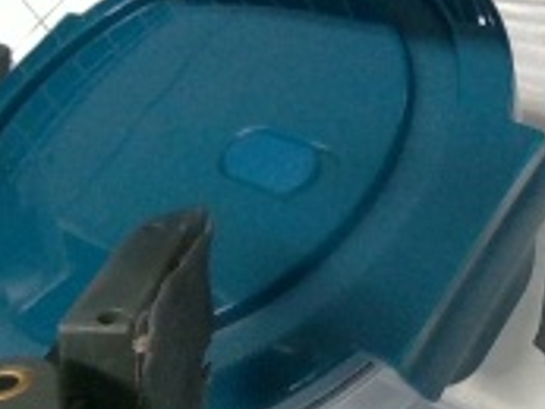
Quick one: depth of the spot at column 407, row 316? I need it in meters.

The depth is 0.10 meters.

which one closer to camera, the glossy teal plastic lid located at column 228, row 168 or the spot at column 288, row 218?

The spot at column 288, row 218 is nearer.

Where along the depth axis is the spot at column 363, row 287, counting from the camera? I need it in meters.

It's roughly 0.11 meters from the lens.

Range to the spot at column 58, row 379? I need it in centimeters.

The depth is 7 centimeters.

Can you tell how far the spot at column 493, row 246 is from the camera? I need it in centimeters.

That's 11 centimeters.

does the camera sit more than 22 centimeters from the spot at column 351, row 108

no

